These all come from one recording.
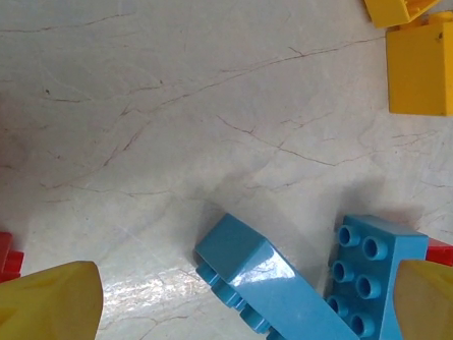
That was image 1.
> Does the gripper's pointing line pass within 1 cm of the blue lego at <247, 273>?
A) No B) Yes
A)
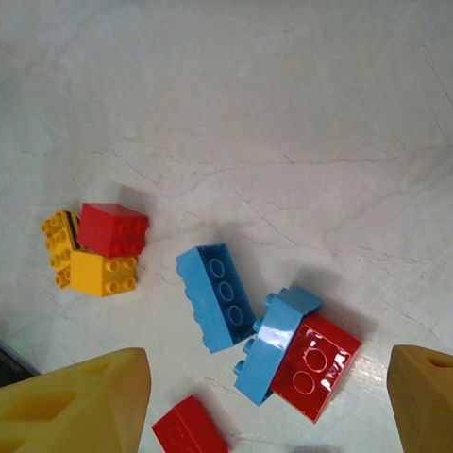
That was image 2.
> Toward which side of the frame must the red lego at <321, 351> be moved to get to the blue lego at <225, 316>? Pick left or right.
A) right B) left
B)
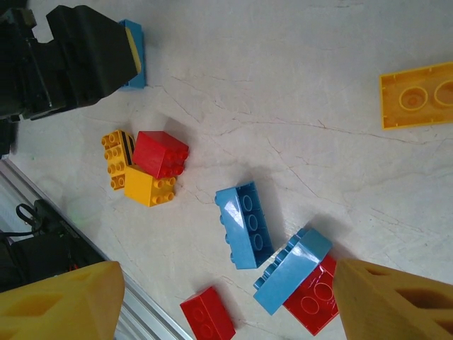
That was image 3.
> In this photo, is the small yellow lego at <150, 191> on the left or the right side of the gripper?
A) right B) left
B)
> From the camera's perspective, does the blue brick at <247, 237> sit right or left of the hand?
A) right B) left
A)
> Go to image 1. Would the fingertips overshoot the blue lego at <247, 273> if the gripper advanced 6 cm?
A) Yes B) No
A)
